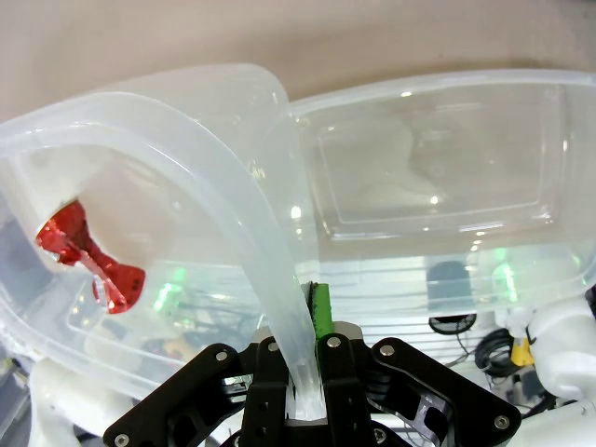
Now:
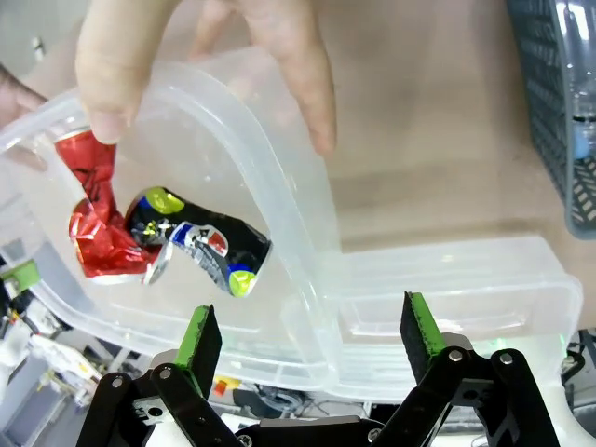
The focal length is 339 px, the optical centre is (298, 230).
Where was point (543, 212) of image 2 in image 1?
[556, 52]
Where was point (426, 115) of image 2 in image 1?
out of view
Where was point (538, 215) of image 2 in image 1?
[552, 55]
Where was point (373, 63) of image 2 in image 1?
out of view
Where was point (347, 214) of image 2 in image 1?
[324, 47]
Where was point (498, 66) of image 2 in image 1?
out of view
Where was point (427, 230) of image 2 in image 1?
[426, 66]
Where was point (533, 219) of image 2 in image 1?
[547, 59]
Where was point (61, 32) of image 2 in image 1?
out of view
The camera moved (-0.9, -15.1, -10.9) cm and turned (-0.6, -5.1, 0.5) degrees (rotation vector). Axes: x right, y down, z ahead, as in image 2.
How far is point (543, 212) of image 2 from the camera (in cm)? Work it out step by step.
Match in image 1: (556, 52)
Lens distortion: too large to triangulate
Depth ≈ 30.2 cm
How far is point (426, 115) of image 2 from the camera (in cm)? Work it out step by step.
Match in image 1: out of view, so can't triangulate
Depth ≈ 28.9 cm
